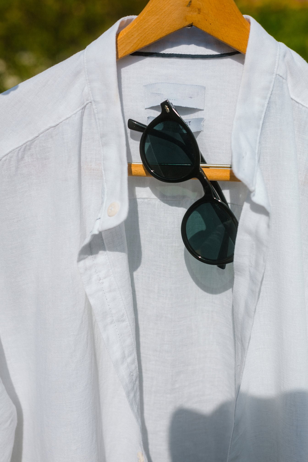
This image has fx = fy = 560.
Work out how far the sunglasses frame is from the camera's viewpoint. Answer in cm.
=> 41.0 cm.
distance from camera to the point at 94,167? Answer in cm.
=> 42.5 cm.
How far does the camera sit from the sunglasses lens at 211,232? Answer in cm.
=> 43.0 cm.
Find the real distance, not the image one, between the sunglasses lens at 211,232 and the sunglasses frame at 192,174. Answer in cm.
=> 4.9 cm.
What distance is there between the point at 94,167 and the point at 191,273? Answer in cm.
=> 11.8 cm.
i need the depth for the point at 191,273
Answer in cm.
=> 46.2 cm.
